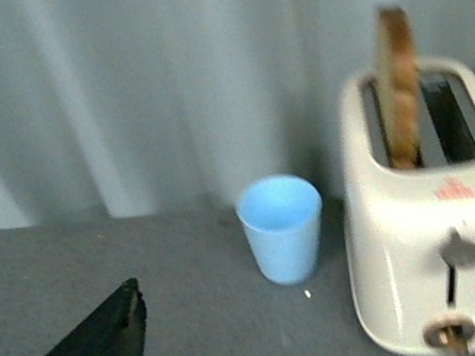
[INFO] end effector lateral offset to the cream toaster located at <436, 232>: 4 inches to the right
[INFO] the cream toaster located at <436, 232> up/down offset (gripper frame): 6 inches down
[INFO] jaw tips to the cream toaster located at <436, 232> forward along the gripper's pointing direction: 9 inches
